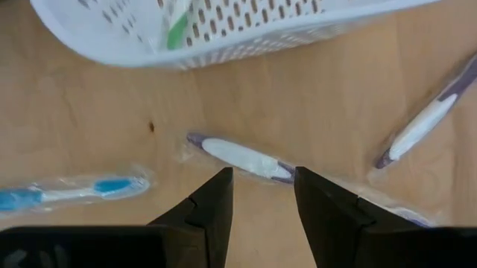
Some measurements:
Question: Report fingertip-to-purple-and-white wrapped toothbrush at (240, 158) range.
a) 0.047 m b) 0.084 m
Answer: a

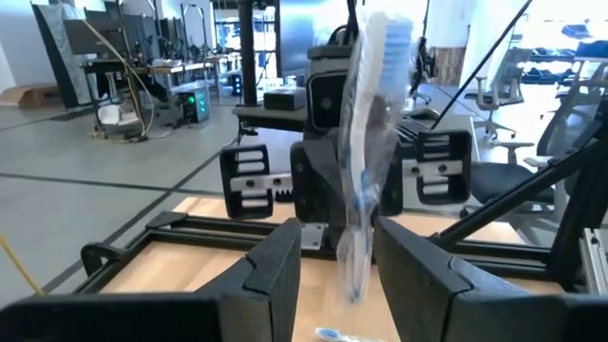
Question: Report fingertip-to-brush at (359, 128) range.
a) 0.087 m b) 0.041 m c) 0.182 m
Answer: b

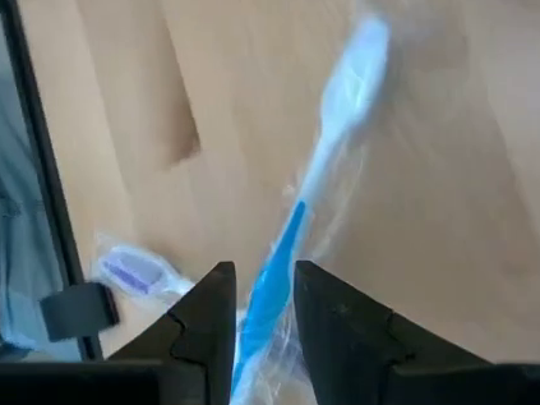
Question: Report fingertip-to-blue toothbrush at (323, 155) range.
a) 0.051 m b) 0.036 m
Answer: a

